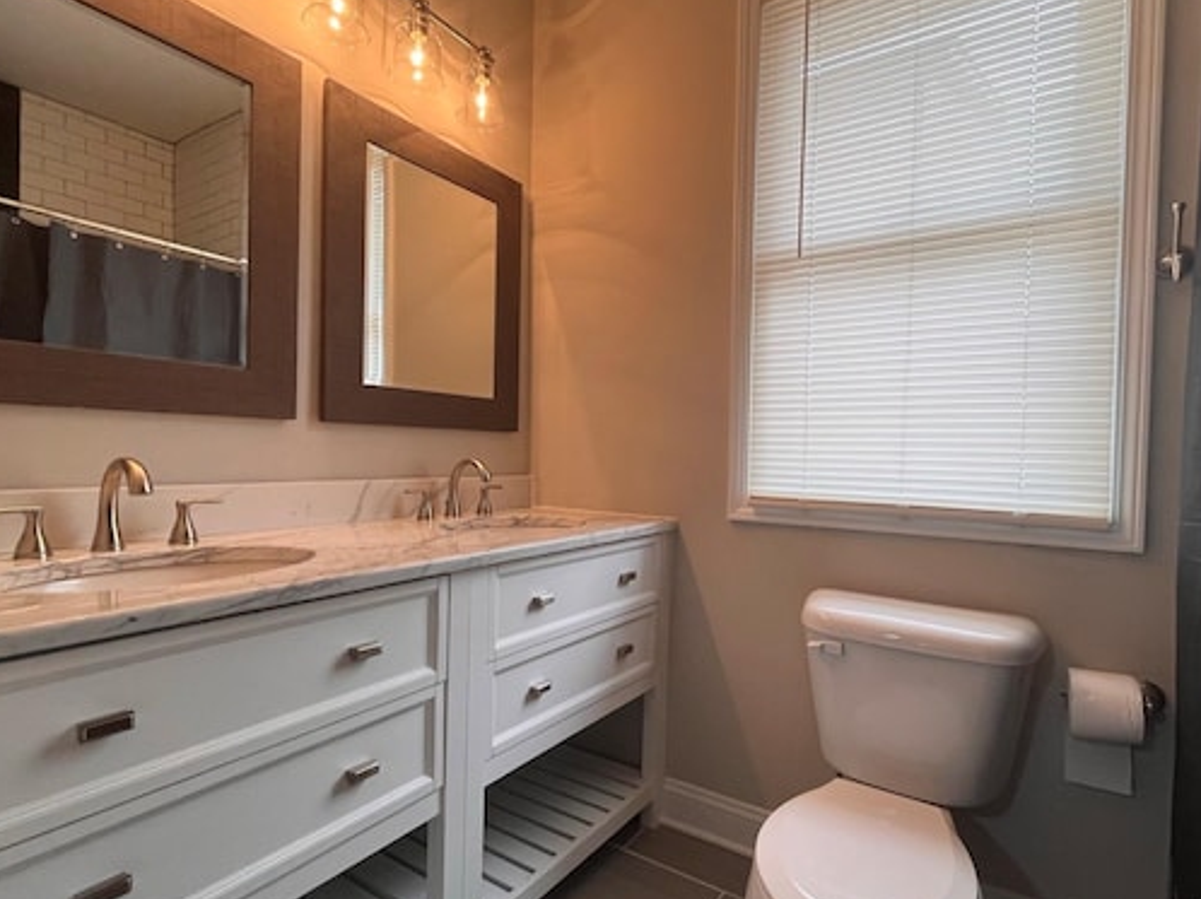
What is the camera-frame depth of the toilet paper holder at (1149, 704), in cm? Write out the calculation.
Opposite edges: (1068, 682), (1166, 707)
Real span parallel to the image plane ≈ 20.0 cm
Apparent span = √((1166 − 1068)² + (707 − 682)²) = 101 px
Focal length ≈ 600 px
Distance from the camera = focal length × real span ÷ apparent span = 600 × 20.0 ÷ 101 = 118.8 cm
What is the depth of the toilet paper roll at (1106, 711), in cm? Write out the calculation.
Opposite edges: (1067, 707), (1145, 707)
Real span parallel to the image plane ≈ 15.2 cm
Apparent span = 1145 − 1067 = 78 px
Distance from the camera = focal length × real span ÷ apparent span = 600 × 15.2 ÷ 78 = 116.9 cm
